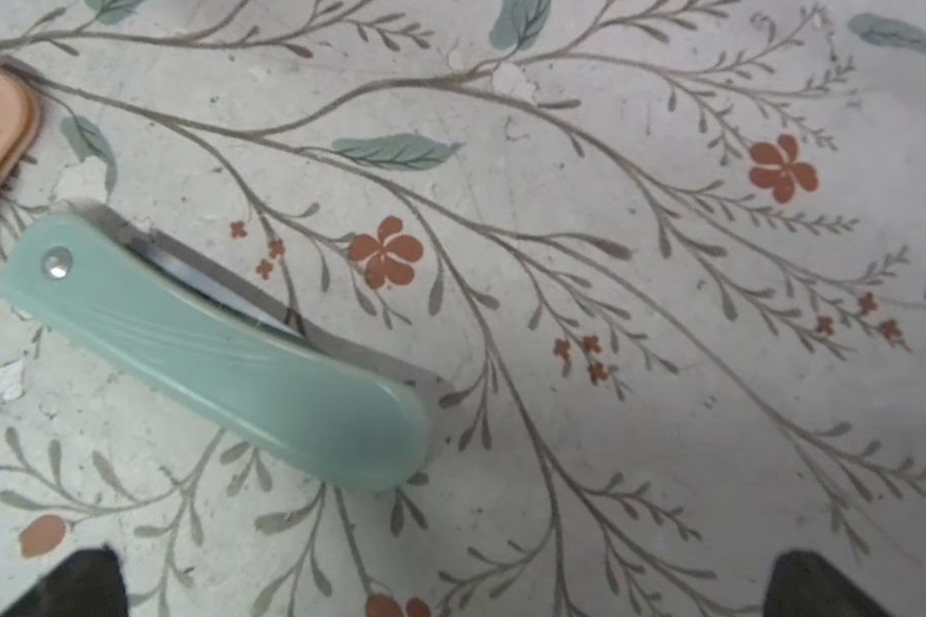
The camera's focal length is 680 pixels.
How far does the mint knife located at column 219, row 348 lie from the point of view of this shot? About 141 mm.
